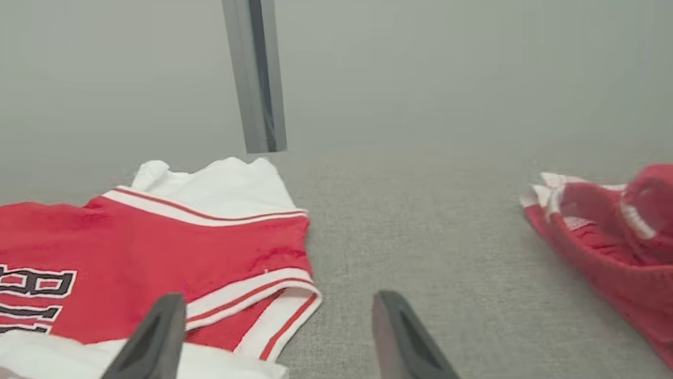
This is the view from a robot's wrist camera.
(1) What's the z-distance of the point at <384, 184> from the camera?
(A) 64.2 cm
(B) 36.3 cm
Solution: (B) 36.3 cm
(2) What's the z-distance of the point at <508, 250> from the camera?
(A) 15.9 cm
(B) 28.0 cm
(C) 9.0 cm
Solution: (B) 28.0 cm
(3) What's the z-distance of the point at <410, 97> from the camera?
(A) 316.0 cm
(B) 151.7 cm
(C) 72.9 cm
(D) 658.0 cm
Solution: (C) 72.9 cm
